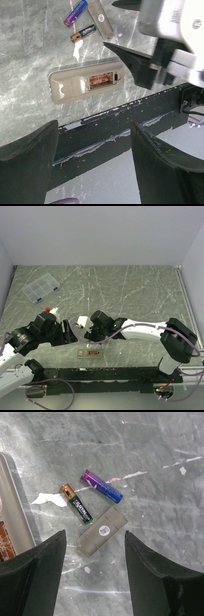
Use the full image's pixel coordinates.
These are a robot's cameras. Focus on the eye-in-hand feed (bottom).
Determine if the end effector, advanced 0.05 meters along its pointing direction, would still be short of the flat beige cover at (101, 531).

No

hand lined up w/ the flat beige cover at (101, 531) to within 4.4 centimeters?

Yes

